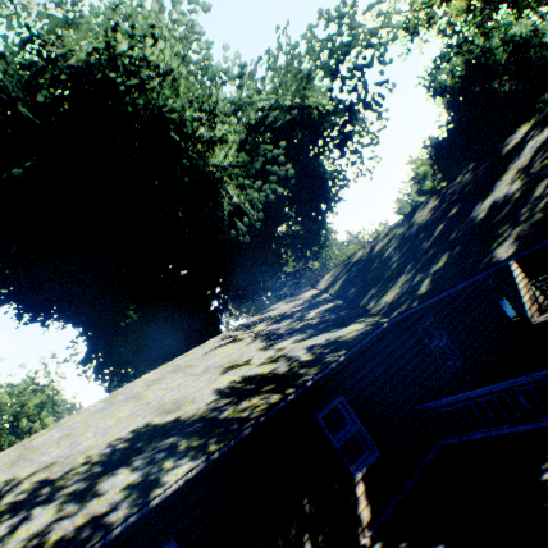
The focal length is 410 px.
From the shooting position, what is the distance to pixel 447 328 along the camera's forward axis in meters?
13.4

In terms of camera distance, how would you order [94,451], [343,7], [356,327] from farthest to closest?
[343,7] > [356,327] > [94,451]

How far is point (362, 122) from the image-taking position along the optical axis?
912 inches

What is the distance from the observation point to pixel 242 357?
35.0ft

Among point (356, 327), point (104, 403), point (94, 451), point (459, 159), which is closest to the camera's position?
point (94, 451)

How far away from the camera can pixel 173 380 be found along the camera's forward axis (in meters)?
10.7

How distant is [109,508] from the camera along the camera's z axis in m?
5.16

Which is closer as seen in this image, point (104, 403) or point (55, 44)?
point (104, 403)

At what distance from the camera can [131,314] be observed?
22188 millimetres

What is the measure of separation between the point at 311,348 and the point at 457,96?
78813 millimetres

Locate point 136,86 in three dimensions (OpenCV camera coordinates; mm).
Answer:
(-5228, -6933, 15699)

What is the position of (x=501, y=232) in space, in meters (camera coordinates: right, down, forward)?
(4.36, -0.73, 8.80)

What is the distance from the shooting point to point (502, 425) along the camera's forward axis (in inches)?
391

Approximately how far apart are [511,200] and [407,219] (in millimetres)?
4907

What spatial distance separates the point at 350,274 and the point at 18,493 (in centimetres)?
1179

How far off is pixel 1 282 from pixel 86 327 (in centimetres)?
538

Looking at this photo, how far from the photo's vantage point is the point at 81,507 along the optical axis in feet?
17.8

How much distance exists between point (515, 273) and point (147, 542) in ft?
55.7

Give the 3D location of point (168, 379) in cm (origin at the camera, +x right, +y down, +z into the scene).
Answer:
(-298, 300, 1099)

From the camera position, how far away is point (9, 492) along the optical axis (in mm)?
6740

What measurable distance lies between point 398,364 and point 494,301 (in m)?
6.46

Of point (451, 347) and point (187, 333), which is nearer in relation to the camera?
point (451, 347)

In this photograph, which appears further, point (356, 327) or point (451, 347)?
point (451, 347)
